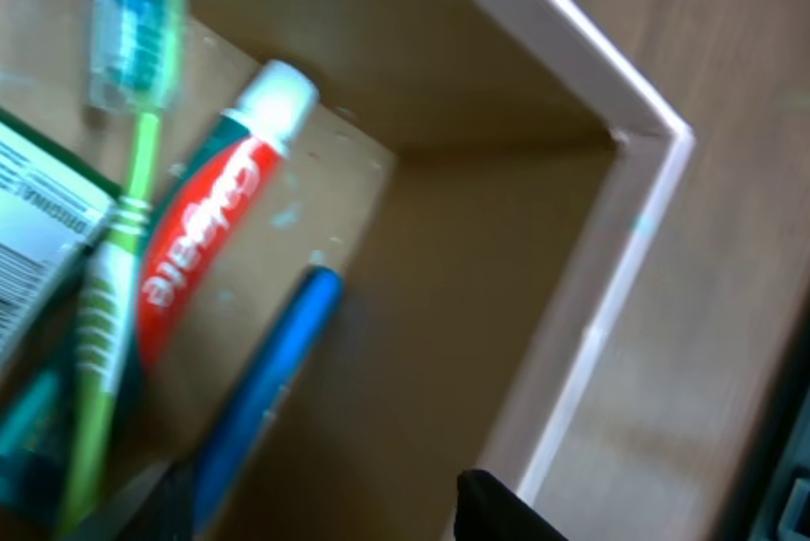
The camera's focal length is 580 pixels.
hand move to the container at column 474, row 185: 43 mm to the right, then 28 mm up, then 85 mm forward
